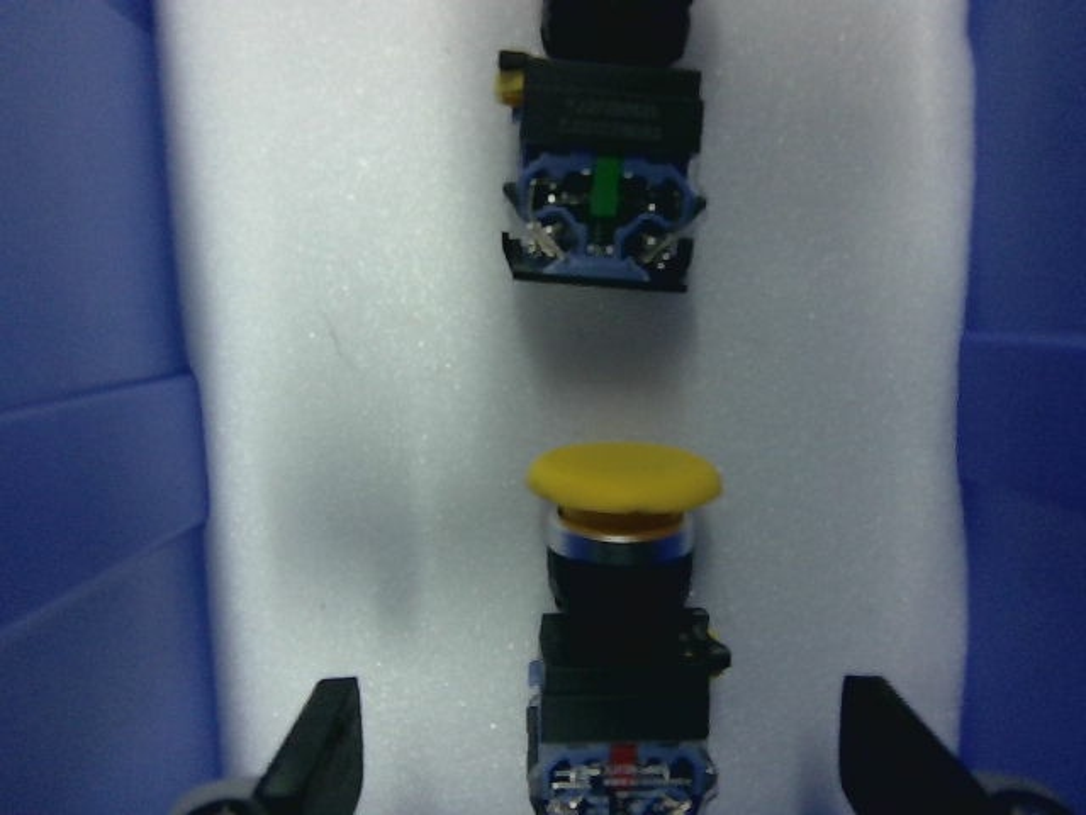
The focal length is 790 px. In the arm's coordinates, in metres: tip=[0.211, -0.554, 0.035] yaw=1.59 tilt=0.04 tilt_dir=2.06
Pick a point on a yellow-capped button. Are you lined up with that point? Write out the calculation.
Yellow-capped button: pixel (620, 595)
Spot straight below the gripper: (608, 693)
Offset right in the picture ≈ 0.002 m
Offset up in the picture ≈ 0.023 m
Picture right, in the arm's axes = (cos(yaw), sin(yaw)) = (cos(1.59), sin(1.59)) = (-0.019, 1.000)
Picture up, in the arm's axes = (-sin(yaw), cos(yaw)) = (-1.000, -0.019)
Move = offset right × picture right + offset up × picture up = 0.002 × (-0.019, 1.000) + 0.023 × (-1.000, -0.019) = (-0.023, 0.002) m
Goal = tip + move = (0.211, -0.554) + (-0.023, 0.002) = (0.188, -0.552) m
Distance to move = √((-0.023)² + 0.002²) = 0.023 m
Lined up (within 0.02 m)? 0.023 ≥ 0.02, so no
